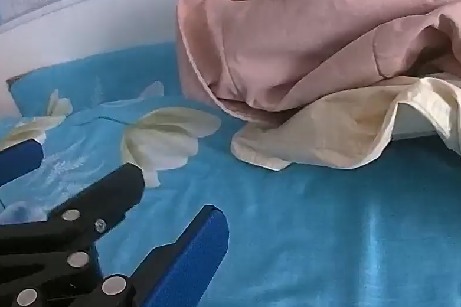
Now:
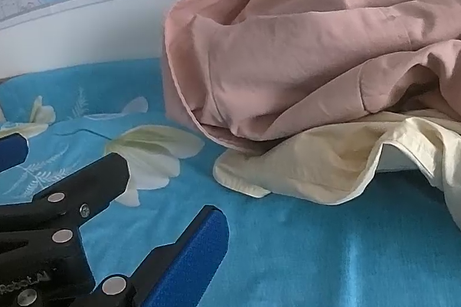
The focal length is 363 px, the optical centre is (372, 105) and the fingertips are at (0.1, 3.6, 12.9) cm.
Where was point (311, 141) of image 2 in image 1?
[328, 107]
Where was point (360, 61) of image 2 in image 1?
[373, 26]
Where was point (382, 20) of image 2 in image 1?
out of view
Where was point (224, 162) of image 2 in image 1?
[242, 136]
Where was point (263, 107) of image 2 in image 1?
[279, 77]
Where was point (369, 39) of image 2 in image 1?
[382, 4]
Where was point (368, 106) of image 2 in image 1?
[383, 70]
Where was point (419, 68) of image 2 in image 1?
[431, 30]
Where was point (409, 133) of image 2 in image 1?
[424, 92]
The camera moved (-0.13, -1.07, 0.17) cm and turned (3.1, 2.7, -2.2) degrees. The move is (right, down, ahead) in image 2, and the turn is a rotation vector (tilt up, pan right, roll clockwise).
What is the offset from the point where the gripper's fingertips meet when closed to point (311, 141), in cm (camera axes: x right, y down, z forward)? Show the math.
In image 1: (328, 107)
Lens distortion: small
Without the rotation = (328, 107) rotated by (-3.1, -2.7, 2.2) degrees = (310, 125)
Shift in y = 125 - 141 = -16 px
Pixels from centre = 125 - 105 = 20 px
Depth = (focal length * move down - pixels from centre * move ahead) / shift = (363 * (-1.07) - 20 * 0.17) / (-16) = (-388.41 - 3.4) / (-16) = -391.81 / (-16) = 24.5 cm
Right of the camera = (x - centre x) * depth / focal length = (311 - 372) * 24.5 / 363 = -4.1 cm
Down from the camera = (y - centre y) * depth / focal length = (141 - 105) * 24.5 / 363 = 2.4 cm
Offset = (right, down, depth) - fingertips = (-4.1, 2.4, 24.5) - (0.1, 3.6, 12.9) = (-4.2, -1.2, 11.6) cm
Is that point where the fingertips would close? no
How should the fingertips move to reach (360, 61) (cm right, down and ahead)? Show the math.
In image 1: (373, 26)
Lens distortion: small
Without the rotation = (373, 26) rotated by (-3.1, -2.7, 2.2) degrees = (359, 46)
Shift in y = 46 - 61 = -15 px
Pixels from centre = 46 - 105 = -59 px
Depth = (focal length * move down - pixels from centre * move ahead) / shift = (363 * (-1.07) - (-59) * 0.17) / (-15) = (-388.41 - (-10.03)) / (-15) = -378.38 / (-15) = 25.2 cm
Right of the camera = (x - centre x) * depth / focal length = (360 - 372) * 25.2 / 363 = -0.8 cm
Down from the camera = (y - centre y) * depth / focal length = (61 - 105) * 25.2 / 363 = -3.1 cm
Offset = (right, down, depth) - fingertips = (-0.8, -3.1, 25.2) - (0.1, 3.6, 12.9) = (-0.9, -6.7, 12.3) cm
Is that point where the fingertips would close? no
